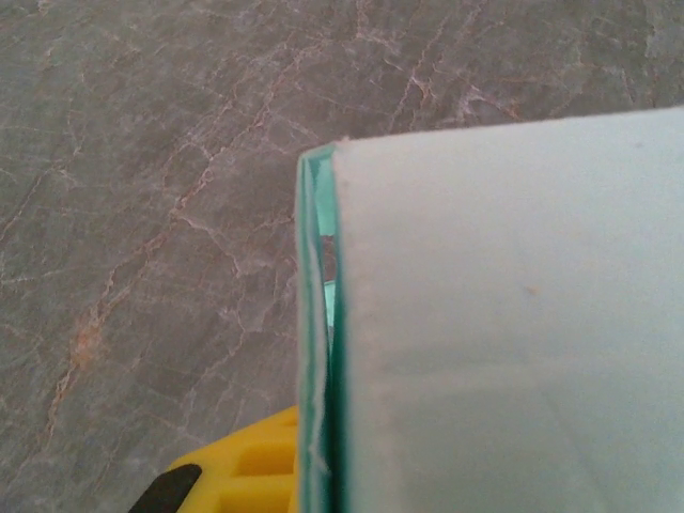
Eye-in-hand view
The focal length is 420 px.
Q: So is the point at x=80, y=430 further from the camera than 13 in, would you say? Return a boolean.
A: False
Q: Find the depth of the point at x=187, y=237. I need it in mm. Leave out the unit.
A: 177
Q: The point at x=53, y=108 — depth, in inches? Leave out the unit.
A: 8.1
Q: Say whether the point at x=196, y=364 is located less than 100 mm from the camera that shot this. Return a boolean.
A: False
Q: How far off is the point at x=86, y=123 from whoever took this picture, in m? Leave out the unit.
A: 0.202
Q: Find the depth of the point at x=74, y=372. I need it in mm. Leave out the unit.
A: 151
